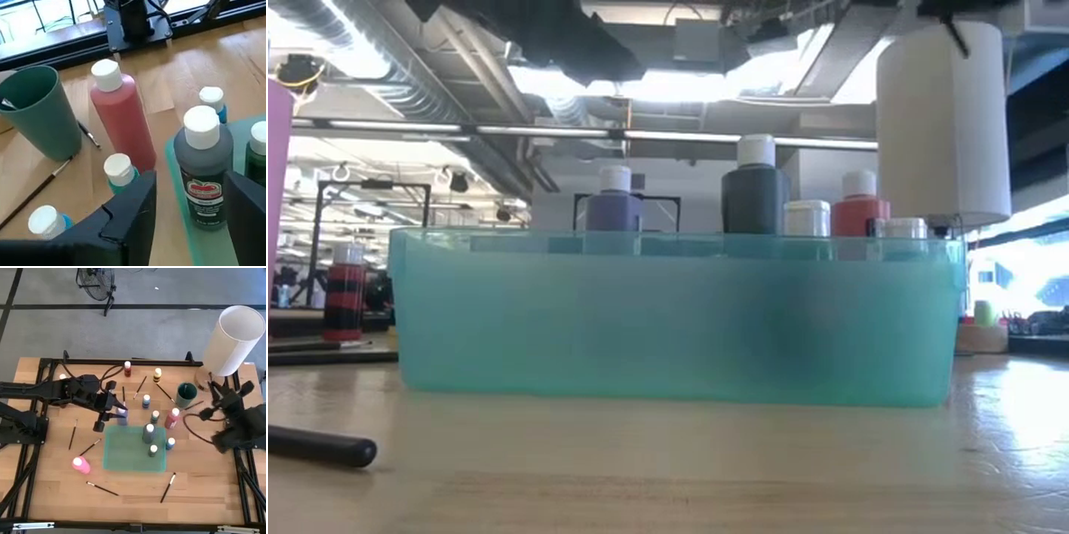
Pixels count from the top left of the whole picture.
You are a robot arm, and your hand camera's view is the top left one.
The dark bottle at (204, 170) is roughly 4.2 centimetres across.
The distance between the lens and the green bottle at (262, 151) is 28.6 centimetres.
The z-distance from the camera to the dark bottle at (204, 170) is 23.4 centimetres.
